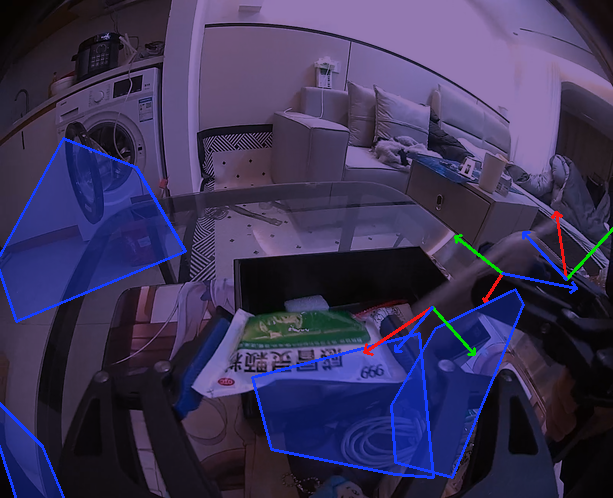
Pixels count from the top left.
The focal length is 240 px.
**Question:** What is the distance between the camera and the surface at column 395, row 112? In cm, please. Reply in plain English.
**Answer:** 119.7 centimetres.

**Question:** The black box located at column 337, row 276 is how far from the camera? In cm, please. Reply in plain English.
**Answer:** Around 21.1 centimetres.

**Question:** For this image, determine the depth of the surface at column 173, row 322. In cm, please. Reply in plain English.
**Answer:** Somewhere near 20.4 centimetres.

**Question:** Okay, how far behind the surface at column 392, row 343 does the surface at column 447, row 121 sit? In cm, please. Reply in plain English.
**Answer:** Just about 152.3 centimetres.

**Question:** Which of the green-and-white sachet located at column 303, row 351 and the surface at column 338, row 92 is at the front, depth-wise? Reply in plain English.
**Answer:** Pretty sure it's the green-and-white sachet located at column 303, row 351.

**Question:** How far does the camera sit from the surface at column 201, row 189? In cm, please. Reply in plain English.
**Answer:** Roughly 134.4 centimetres.

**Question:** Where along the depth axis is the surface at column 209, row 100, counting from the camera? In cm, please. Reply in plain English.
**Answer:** Roughly 121.7 centimetres.

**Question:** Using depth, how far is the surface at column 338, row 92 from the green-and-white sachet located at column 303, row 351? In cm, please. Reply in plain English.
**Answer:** I get 169.6 centimetres.

